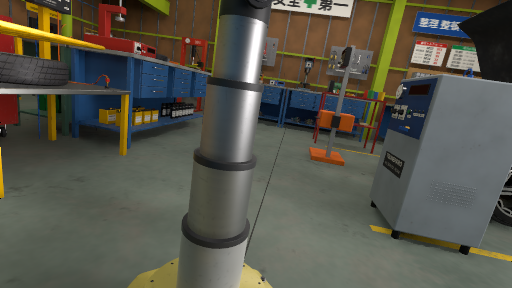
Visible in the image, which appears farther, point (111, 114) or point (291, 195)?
point (111, 114)

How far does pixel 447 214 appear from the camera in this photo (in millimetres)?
1352

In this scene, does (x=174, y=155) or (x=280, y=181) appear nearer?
(x=280, y=181)

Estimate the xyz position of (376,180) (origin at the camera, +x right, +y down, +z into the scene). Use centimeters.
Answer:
(88.8, 26.9, 180.2)

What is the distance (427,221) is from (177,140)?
246.0 cm

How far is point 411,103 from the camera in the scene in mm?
1478

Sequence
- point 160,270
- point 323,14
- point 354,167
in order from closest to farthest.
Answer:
point 160,270, point 354,167, point 323,14

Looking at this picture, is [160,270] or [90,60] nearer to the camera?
[160,270]

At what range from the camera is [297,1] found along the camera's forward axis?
5376mm

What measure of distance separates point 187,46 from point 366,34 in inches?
164.66

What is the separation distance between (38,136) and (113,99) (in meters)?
0.79

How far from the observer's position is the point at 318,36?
553.5 centimetres

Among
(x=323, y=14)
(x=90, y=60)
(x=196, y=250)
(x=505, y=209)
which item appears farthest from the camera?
(x=323, y=14)

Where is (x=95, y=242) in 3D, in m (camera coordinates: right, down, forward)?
(-0.677, 0.415, 1.030)

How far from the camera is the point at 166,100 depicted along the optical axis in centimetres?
393.1

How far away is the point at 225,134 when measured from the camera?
51.5 centimetres

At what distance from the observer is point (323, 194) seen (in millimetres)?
1953

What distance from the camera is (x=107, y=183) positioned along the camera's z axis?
1560 millimetres

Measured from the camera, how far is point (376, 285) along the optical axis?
104.4cm

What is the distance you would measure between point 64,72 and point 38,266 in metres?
1.20

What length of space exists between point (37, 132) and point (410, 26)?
258.11 inches

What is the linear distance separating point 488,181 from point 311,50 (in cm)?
492.4

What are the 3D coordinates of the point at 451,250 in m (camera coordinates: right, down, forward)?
(1.137, 0.620, 1.422)
